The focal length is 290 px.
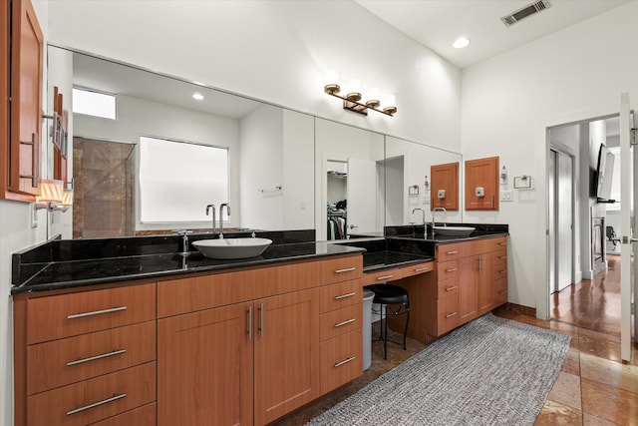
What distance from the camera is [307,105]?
249 cm

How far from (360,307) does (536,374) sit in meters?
1.45

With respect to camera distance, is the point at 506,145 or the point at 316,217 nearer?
the point at 316,217

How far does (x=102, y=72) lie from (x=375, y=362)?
2652 mm

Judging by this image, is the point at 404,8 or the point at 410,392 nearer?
the point at 410,392

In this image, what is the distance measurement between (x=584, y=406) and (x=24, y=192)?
295 centimetres

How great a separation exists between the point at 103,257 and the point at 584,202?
21.0 ft

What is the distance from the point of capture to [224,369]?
4.47ft

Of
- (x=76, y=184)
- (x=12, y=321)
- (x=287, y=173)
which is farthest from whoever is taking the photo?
(x=287, y=173)

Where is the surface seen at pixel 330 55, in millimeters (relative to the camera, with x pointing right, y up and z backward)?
(102, 1396, -2613)

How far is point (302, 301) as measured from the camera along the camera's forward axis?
165 cm

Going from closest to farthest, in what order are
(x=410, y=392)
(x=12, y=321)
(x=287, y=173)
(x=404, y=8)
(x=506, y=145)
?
(x=12, y=321), (x=410, y=392), (x=287, y=173), (x=404, y=8), (x=506, y=145)

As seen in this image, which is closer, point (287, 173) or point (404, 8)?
point (287, 173)

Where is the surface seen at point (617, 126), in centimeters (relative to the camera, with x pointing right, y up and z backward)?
(586, 170, -579)

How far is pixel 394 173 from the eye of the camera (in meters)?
3.21

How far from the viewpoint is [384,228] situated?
313cm

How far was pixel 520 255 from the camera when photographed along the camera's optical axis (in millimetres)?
3508

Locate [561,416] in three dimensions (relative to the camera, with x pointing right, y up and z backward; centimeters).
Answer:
(141, -118, -172)

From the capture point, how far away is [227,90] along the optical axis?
204 centimetres

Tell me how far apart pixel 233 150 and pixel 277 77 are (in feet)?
2.28

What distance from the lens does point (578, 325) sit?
304 cm

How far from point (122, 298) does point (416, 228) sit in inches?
119

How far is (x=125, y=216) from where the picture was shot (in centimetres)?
169
